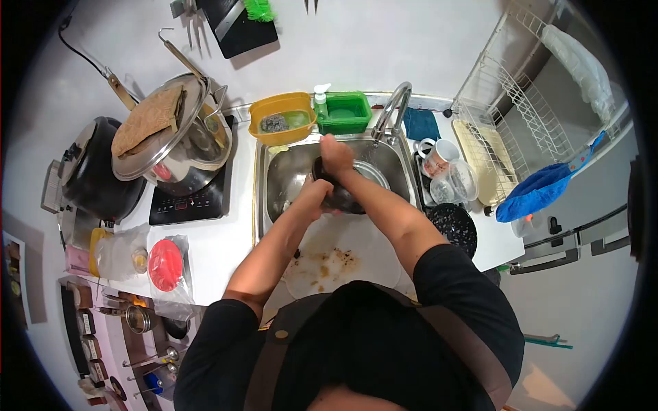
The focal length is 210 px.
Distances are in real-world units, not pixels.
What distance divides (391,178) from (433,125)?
252mm

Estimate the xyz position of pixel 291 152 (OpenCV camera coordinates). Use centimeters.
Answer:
(-10.1, -17.4, 65.0)

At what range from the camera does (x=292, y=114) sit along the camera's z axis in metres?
0.611

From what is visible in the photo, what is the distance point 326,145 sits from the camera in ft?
1.537

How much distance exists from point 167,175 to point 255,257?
409 mm

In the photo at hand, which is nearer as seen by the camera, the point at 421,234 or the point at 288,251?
the point at 421,234

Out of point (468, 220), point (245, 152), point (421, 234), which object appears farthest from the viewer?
point (245, 152)

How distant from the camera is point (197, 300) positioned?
1.500ft

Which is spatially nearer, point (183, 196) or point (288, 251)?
point (288, 251)

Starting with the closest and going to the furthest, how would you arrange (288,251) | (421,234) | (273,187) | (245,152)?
(421,234)
(288,251)
(245,152)
(273,187)

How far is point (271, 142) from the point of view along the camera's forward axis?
60.7cm

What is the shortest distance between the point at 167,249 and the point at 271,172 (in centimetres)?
39.0

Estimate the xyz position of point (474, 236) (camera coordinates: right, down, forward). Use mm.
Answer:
(401, 78, 447)

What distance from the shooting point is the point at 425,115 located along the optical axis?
61.5 centimetres

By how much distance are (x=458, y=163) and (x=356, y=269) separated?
0.399 m

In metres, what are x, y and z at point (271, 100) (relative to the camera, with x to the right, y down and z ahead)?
(-0.157, -0.327, 0.570)

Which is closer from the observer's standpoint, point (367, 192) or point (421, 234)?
point (421, 234)

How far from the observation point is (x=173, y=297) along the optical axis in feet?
1.434

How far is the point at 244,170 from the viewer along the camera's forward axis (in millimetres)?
580

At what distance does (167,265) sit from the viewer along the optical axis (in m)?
0.450

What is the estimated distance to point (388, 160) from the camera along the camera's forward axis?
633 mm

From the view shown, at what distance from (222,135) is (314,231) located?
37.0cm

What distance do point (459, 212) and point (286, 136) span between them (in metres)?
0.541
